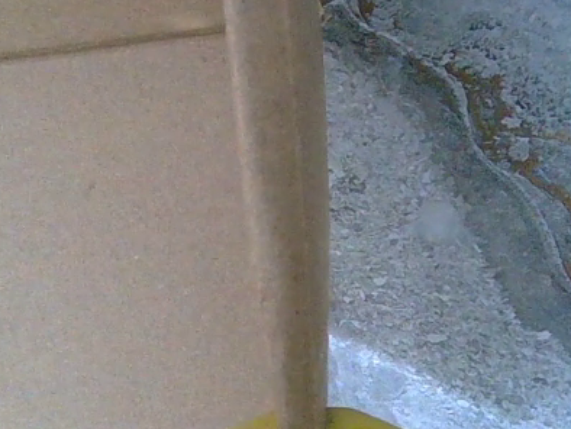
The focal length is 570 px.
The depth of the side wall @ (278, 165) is 6.1cm.
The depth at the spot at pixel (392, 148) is 15.6cm.
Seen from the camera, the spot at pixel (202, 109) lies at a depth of 12.1cm.
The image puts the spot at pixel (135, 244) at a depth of 12.7cm.
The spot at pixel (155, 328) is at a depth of 12.7cm.
